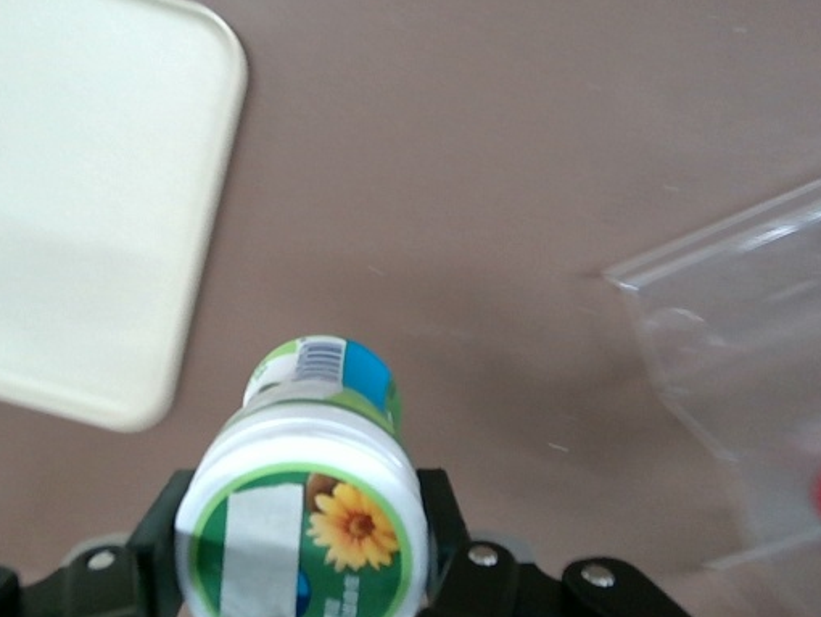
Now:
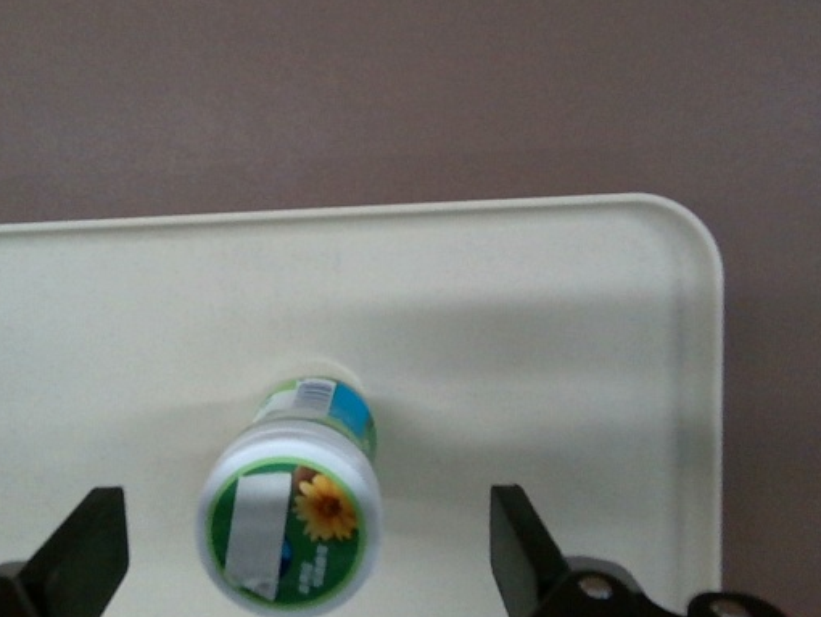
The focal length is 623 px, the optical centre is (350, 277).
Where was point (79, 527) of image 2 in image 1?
on the gripper
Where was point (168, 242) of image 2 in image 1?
out of view
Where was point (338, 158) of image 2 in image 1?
out of view
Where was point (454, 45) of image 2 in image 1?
out of view
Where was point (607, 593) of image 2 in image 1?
on the gripper
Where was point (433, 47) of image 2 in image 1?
out of view
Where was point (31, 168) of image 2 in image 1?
out of view
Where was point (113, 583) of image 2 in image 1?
on the gripper
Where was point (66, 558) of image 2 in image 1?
on the gripper
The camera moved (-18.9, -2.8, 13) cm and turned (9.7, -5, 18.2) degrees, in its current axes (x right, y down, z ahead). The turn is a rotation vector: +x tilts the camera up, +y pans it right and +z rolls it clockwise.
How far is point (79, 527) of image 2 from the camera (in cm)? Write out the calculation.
Same point in image 1: it moves with the camera, so can't triangulate
Depth ≈ 11.8 cm
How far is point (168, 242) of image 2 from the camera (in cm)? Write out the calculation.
Same point in image 1: out of view, so can't triangulate
Depth ≈ 25.8 cm
